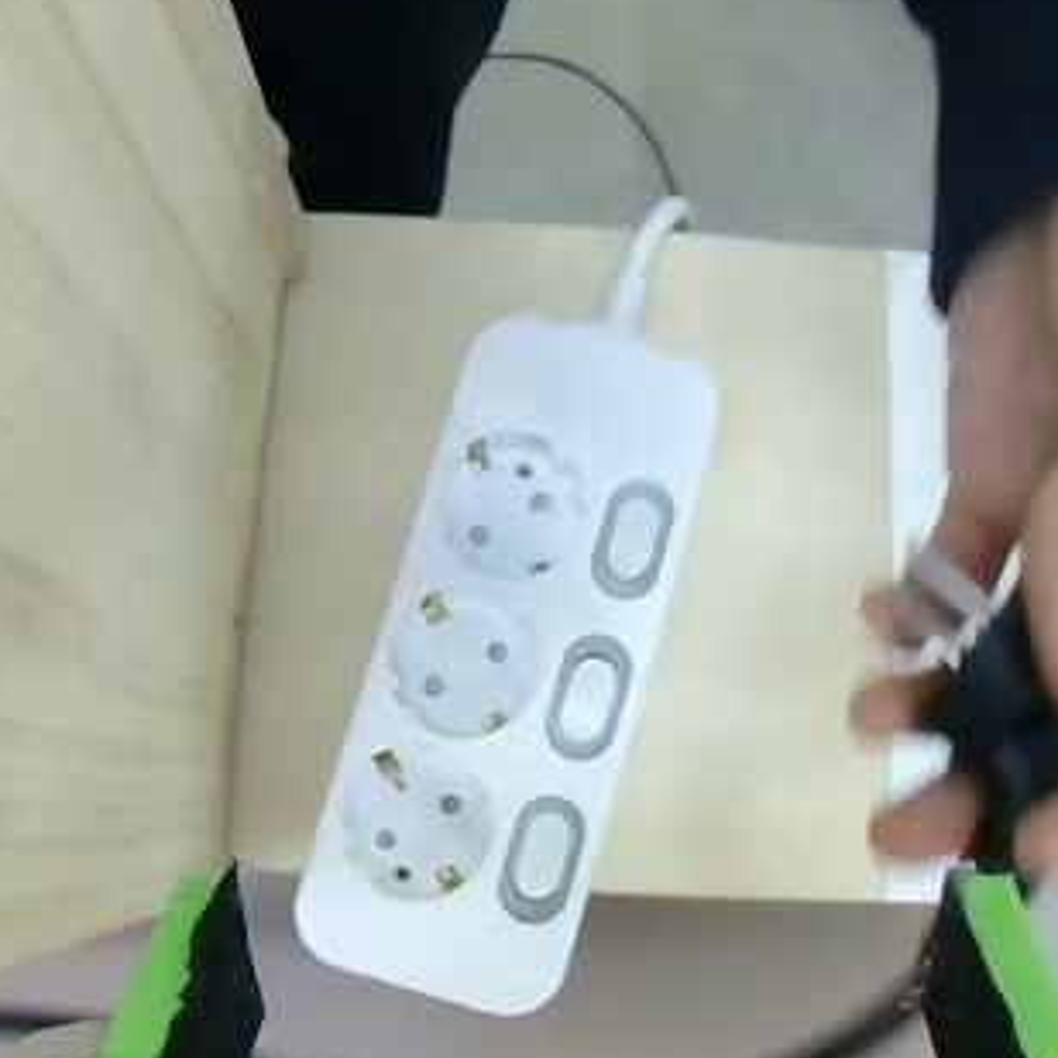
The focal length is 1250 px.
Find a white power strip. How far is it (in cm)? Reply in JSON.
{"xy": [516, 644], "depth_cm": 31.2}
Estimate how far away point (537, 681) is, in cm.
30.9
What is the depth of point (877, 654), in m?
0.35
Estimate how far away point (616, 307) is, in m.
0.34
